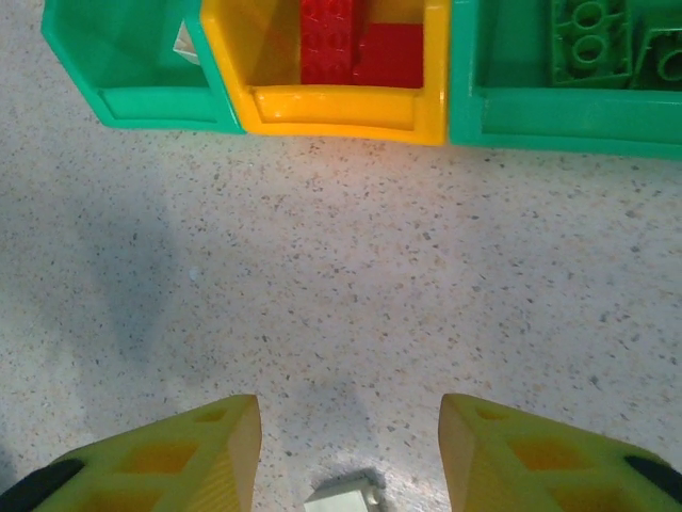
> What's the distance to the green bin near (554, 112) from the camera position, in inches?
I'd say 7.0 inches.
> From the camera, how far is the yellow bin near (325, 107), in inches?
Looks like 8.6 inches.
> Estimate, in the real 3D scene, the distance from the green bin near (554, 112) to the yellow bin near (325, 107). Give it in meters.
Close to 0.110 meters.
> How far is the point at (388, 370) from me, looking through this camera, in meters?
Around 0.244 meters.
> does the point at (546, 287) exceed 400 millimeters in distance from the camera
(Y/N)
N
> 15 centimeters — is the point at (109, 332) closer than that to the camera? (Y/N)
N
